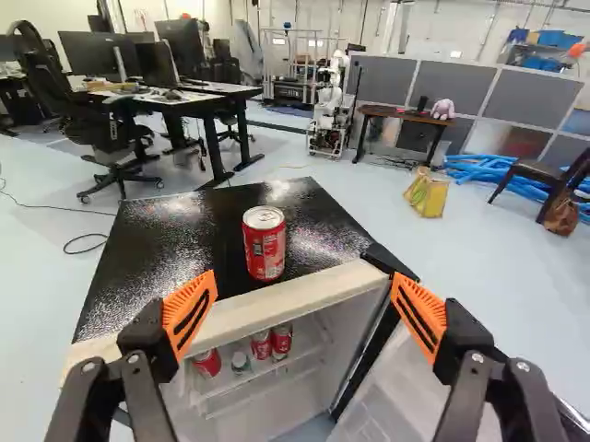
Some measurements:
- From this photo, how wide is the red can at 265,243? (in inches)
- Approximately 2.2 in.
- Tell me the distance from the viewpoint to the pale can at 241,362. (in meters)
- 0.592 m from the camera.
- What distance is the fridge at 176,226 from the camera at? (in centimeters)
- Estimated at 43.5 cm.
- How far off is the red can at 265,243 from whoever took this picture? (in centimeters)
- Approximately 29.0 cm.
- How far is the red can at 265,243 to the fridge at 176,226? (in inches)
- approx 9.8 in
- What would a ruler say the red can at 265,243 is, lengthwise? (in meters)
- It measures roughly 0.113 m.
